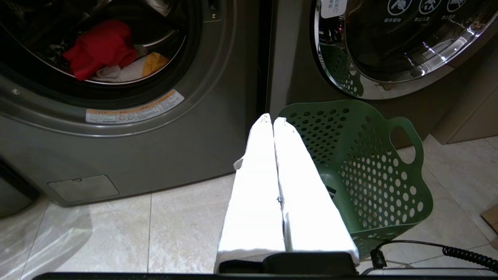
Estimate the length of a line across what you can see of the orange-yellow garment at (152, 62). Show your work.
Actual span ≈ 7.5 cm
Edge pixels: (142, 72), (161, 55)
Apparent span = sqrt((161 - 142)^2 + (72 - 55)^2) = 25 px
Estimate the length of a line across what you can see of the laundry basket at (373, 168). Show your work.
Actual span ≈ 36.4 cm
Edge pixels: (334, 101), (408, 229)
Apparent span = sqrt((408 - 334)^2 + (229 - 101)^2) = 148 px
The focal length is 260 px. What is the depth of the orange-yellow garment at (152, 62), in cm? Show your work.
Distance = focal length * actual span / apparent span = 260 * 7.5 / 25 = 78.0 cm
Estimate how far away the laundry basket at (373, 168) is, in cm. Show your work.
Distance = focal length * actual span / apparent span = 260 * 36.4 / 148 = 63.9 cm
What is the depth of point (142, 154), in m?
0.713
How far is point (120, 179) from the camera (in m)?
0.763
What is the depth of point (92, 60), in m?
0.641
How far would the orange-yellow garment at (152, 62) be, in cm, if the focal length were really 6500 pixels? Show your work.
Distance = focal length * actual span / apparent span = 6500 * 7.5 / 25 = 1950.0 cm
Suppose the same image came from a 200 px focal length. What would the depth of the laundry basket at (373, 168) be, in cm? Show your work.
Distance = focal length * actual span / apparent span = 200 * 36.4 / 148 = 49.2 cm
